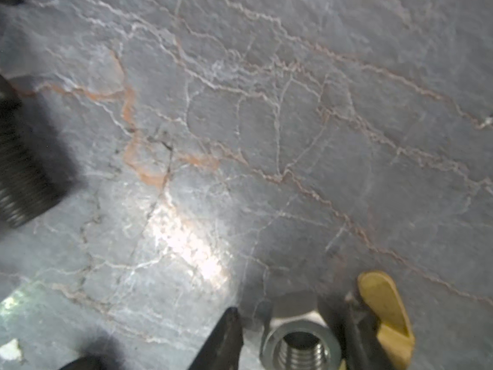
**Question:** Distance from the end of the fingers to the brass wing nut at <387, 312>, please. Report lengths in meters. Number only.
**Answer:** 0.028

**Question:** What's the camera's distance to the silver nut at <300, 350>? Report lengths in meters. Number only.
**Answer:** 0.095

**Question:** What horizontal-and-vertical displacement aligns the gripper with the silver nut at <300, 350>? Report lengths in meters.
**Answer:** right by 0.000, down by 0.006

